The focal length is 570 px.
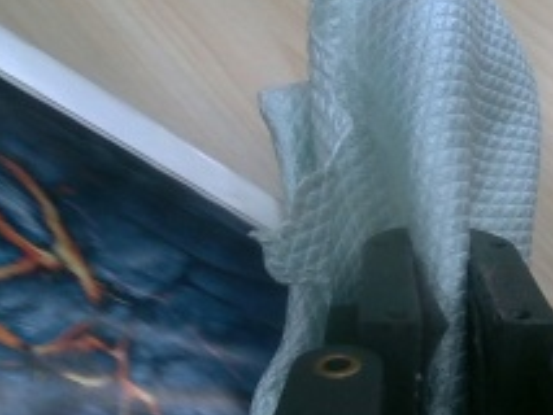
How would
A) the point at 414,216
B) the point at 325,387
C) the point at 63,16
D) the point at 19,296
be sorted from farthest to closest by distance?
the point at 63,16 → the point at 19,296 → the point at 414,216 → the point at 325,387

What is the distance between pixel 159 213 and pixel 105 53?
0.217 feet

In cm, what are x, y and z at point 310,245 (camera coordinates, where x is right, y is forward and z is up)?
(0.6, 10.4, -0.7)

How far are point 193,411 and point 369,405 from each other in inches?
3.67

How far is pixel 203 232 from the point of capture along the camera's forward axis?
16.1 centimetres

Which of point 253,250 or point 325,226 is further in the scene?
point 253,250

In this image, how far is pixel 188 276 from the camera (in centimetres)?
15.6

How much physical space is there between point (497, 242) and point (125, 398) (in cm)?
9.9

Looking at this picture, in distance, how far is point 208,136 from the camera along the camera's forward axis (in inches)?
7.25

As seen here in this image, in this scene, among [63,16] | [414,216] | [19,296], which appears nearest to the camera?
[414,216]

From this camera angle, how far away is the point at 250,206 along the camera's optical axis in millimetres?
166

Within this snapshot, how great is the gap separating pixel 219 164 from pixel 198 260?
3.1cm

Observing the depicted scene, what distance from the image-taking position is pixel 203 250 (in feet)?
0.523

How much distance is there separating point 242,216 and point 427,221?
0.262ft

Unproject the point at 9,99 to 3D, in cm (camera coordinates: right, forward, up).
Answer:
(-7.5, 17.8, 3.0)

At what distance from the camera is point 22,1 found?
0.677ft

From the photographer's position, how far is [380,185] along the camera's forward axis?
107 mm

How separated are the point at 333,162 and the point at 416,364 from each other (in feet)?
0.153

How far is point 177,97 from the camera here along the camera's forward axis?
0.191 m

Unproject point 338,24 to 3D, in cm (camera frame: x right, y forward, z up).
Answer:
(1.2, 11.1, 3.6)

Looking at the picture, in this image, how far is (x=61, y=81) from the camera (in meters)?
0.183

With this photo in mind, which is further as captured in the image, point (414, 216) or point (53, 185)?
point (53, 185)

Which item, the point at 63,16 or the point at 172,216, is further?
the point at 63,16
